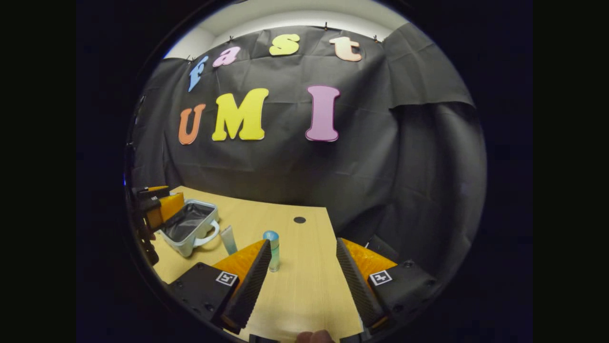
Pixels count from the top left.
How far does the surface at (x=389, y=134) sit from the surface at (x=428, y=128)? Roughly 22.3 cm.
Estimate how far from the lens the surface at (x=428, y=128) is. 49.5 cm from the camera.
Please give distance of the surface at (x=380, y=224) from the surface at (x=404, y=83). About 94.1 cm apart.
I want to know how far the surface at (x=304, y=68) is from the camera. The surface at (x=304, y=68) sits about 62.8 cm away.
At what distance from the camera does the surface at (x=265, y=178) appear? Somewhere near 73.2 cm.
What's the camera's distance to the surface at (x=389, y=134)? Close to 66.1 cm.
